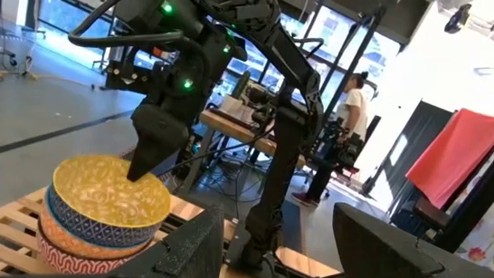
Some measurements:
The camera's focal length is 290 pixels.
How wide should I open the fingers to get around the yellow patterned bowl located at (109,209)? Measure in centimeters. around 12.0 cm
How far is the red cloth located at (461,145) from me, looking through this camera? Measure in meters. around 3.248 m
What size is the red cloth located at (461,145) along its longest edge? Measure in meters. around 1.053 m
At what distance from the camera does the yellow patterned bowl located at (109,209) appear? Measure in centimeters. around 34.3 cm
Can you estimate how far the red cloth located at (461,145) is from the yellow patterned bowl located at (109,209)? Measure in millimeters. around 3851 mm
